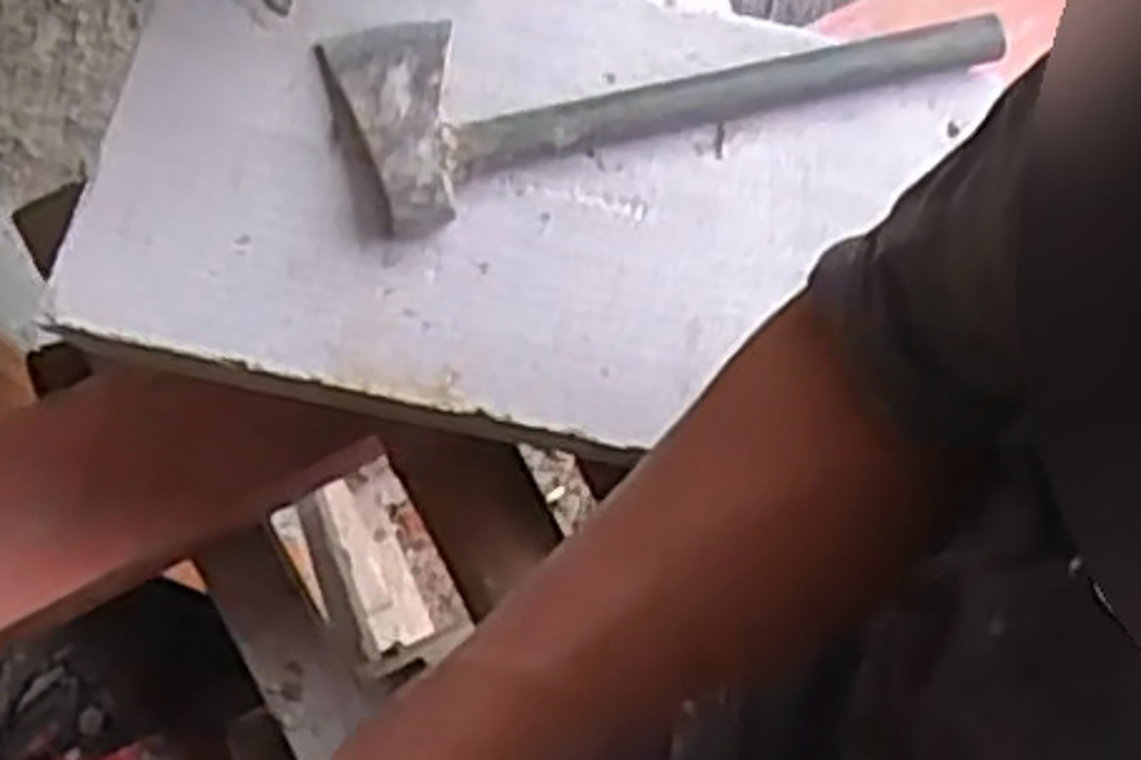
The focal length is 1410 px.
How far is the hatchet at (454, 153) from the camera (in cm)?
60.4
